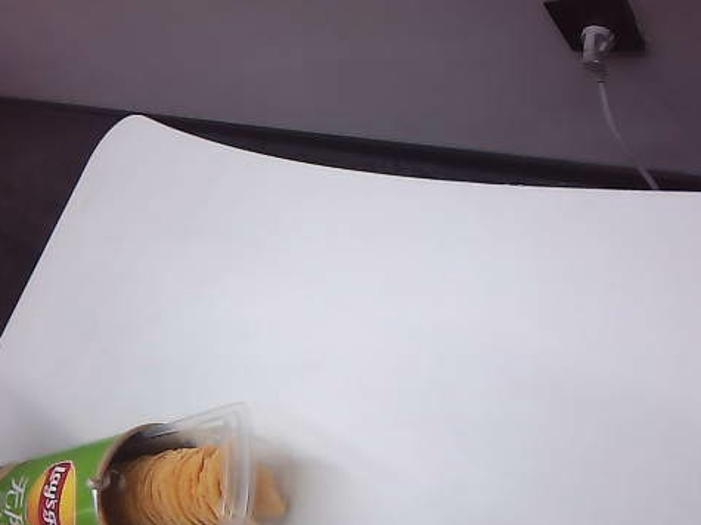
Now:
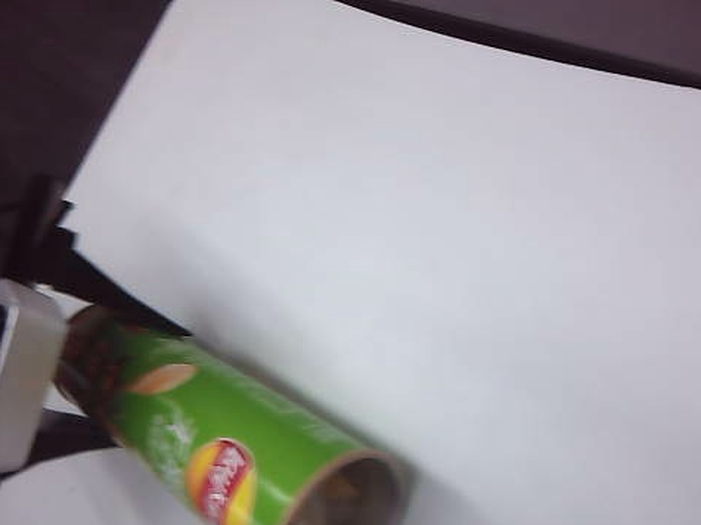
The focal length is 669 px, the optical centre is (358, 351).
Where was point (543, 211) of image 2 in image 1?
[405, 299]
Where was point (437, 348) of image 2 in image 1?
[327, 436]
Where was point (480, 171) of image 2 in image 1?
[351, 271]
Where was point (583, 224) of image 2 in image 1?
[438, 307]
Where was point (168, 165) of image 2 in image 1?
[88, 301]
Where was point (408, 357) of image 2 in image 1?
[302, 449]
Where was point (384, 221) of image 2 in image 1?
[275, 326]
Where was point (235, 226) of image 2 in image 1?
[147, 348]
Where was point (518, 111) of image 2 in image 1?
[377, 216]
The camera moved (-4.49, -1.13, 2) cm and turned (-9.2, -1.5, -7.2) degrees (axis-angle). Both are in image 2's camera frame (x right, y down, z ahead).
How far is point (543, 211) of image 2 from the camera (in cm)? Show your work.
Same point in image 1: (405, 299)
Lens distortion: small
Without the rotation = (405, 299) rotated by (9.2, 1.5, 7.2) degrees = (437, 196)
Parallax in x = 437 − 543 = -106 px
Pixels from centre = 437 − 358 = 79 px
Depth = (focal length × move right − pixels from centre × move ahead) ÷ parallax = (669 × (-4.49) − 79 × 2) ÷ (-106) = (-3003.81 − 158) ÷ (-106) = -3161.81 ÷ (-106) = 29.8 cm
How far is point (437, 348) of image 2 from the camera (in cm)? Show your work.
Same point in image 1: (327, 436)
Lens distortion: small
Without the rotation = (327, 436) rotated by (9.2, 1.5, 7.2) degrees = (341, 325)
Parallax in x = 341 − 437 = -96 px
Pixels from centre = 341 − 358 = -17 px
Depth = (focal length × move right − pixels from centre × move ahead) ÷ parallax = (669 × (-4.49) − (-17) × 2) ÷ (-96) = (-3003.81 − (-34)) ÷ (-96) = -2969.81 ÷ (-96) = 30.9 cm
